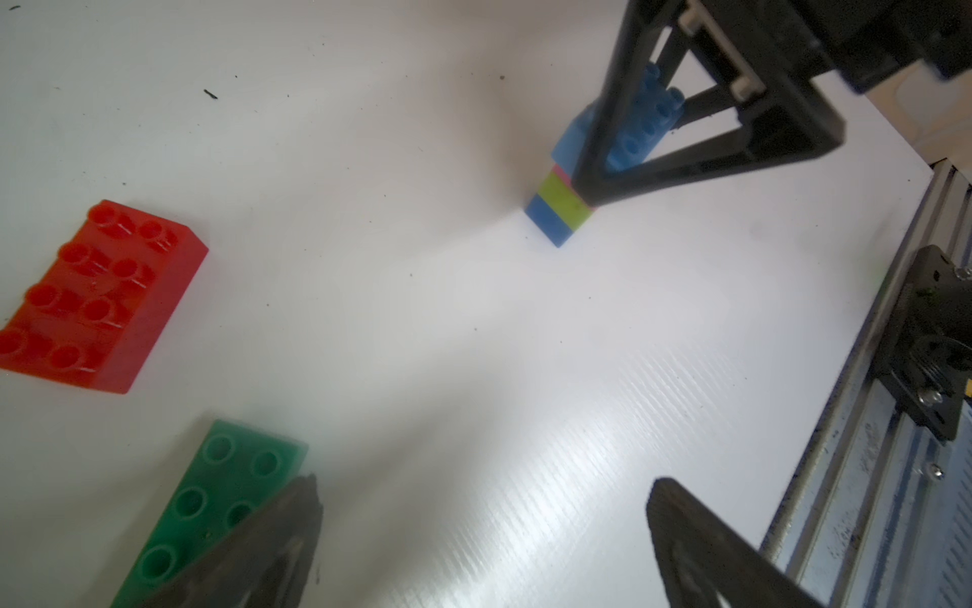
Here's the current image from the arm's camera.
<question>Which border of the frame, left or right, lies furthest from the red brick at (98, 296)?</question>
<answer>right</answer>
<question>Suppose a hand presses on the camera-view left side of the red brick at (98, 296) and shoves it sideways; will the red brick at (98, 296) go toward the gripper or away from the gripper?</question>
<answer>toward the gripper</answer>
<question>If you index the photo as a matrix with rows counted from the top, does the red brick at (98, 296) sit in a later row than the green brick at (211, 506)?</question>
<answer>no</answer>
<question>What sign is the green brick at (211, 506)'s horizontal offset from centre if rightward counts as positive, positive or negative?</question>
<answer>negative</answer>
